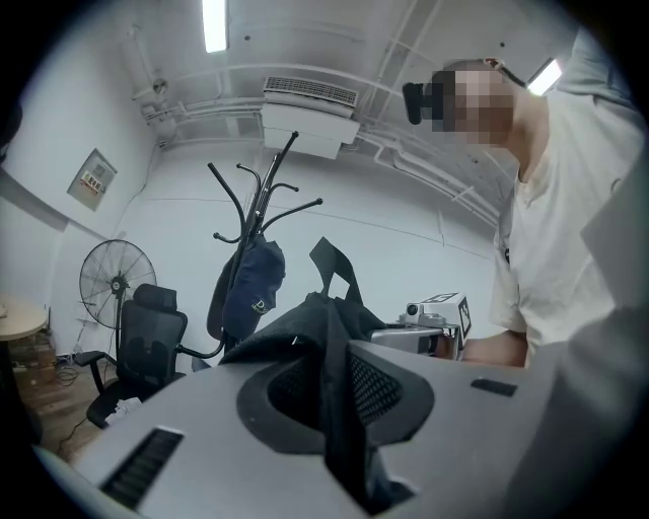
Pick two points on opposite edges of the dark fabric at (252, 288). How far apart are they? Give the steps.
Physical size ≈ 10.7 cm
Edge pixels: (234, 281), (275, 297)
Apparent size = √((275 − 234)² + (297 − 281)²) = 44 px
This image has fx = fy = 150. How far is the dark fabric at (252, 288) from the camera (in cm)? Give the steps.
Distance from the camera = focal length × physical size ÷ apparent size = 150 × 10.7 ÷ 44 = 36.5 cm
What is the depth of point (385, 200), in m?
1.804
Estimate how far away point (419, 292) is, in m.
1.568
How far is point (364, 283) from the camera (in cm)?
146.2
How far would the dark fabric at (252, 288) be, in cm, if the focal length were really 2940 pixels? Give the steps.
Distance from the camera = focal length × physical size ÷ apparent size = 2940 × 10.7 ÷ 44 = 715.0 cm
